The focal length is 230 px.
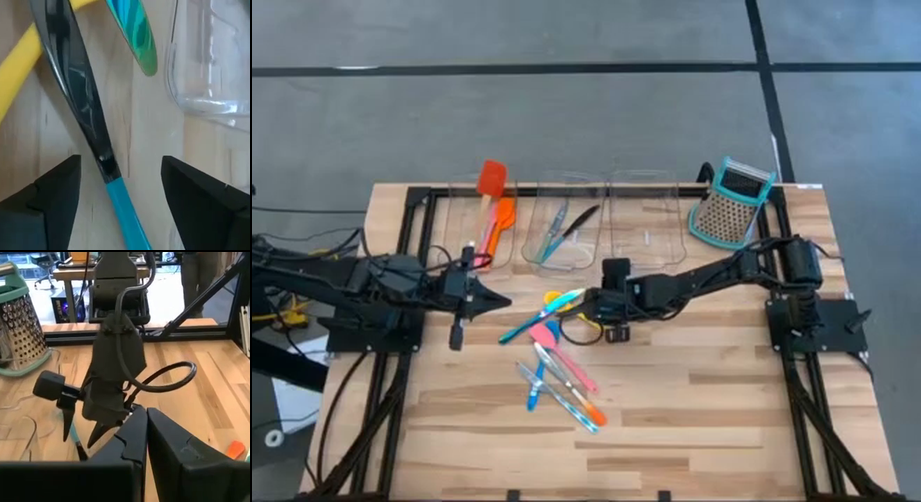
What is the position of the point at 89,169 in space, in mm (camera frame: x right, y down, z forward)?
(-20, 24, 121)

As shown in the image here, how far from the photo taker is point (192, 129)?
0.543 feet

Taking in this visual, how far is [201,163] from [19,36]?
14.4 centimetres

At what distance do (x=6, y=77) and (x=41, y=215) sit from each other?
61mm

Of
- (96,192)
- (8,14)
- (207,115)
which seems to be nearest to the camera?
(8,14)

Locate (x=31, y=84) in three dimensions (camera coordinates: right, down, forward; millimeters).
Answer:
(-45, -19, 104)

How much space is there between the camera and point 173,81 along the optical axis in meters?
0.155

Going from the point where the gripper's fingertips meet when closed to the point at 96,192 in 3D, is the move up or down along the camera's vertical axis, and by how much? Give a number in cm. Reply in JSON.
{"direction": "down", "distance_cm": 1.8}

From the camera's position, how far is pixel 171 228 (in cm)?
15.5

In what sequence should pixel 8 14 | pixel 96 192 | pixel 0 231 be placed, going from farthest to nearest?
pixel 96 192, pixel 8 14, pixel 0 231

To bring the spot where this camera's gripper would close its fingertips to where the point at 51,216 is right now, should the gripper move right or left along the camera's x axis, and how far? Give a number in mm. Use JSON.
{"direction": "left", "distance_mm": 19}

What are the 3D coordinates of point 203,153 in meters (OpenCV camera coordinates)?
(0.057, 0.021, 0.173)

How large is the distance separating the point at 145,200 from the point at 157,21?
11.4 cm

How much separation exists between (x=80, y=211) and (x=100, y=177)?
0.068 ft

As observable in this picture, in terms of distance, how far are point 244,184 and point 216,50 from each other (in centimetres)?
11.3

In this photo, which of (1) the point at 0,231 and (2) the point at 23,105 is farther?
(2) the point at 23,105

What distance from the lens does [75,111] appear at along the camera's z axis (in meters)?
0.106

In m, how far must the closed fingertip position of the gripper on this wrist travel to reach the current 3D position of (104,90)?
0.043

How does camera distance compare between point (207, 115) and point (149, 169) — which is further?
point (207, 115)

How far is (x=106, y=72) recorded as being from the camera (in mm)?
127

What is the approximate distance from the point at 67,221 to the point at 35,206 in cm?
2.6

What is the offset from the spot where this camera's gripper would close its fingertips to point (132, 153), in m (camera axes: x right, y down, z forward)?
(0.005, -0.002, 0.027)

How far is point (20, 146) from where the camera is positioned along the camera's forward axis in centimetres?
10.2

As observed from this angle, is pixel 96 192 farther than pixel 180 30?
No

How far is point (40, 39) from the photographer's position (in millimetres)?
96

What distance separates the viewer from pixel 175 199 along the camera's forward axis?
0.092m

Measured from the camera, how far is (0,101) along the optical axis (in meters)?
0.088
